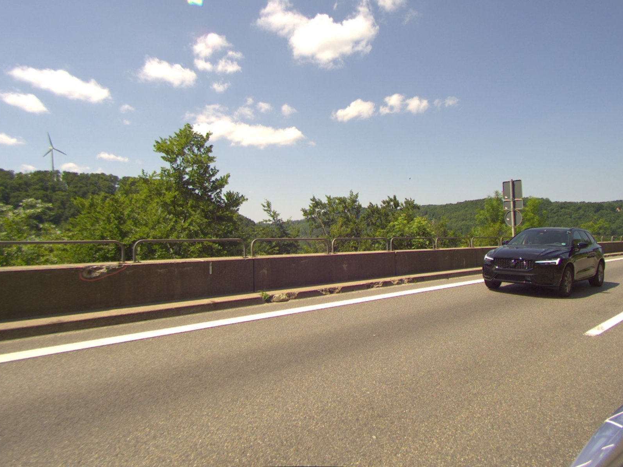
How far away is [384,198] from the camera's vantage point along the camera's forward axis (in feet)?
73.3

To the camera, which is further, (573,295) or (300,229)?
(300,229)

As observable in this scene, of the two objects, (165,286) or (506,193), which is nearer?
(165,286)

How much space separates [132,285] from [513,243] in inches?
373

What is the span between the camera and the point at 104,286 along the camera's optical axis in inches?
254

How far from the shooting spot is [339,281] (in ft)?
32.2

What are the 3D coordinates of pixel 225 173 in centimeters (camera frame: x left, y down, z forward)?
(332, -222, 1489)

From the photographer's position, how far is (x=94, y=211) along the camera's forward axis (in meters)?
14.5

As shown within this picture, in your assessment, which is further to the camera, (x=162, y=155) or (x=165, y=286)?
(x=162, y=155)

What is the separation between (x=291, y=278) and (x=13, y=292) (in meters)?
5.19

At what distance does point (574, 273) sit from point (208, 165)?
1229 cm

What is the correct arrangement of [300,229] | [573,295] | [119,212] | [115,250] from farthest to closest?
[300,229]
[119,212]
[115,250]
[573,295]

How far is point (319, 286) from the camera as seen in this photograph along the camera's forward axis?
29.1 ft

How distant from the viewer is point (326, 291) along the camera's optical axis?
8845 mm

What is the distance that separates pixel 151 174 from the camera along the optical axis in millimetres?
13516

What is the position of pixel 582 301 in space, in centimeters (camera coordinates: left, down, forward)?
(-576, 139, 830)

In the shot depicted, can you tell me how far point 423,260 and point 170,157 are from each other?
9386mm

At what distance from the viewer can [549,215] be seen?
114ft

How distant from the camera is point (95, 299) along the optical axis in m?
6.35

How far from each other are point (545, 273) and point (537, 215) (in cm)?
3004

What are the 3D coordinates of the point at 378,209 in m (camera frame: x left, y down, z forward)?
(-3.56, -1.20, 20.55)

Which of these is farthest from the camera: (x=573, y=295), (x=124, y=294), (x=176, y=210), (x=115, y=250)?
(x=176, y=210)

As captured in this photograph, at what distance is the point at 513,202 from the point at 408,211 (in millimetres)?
5449
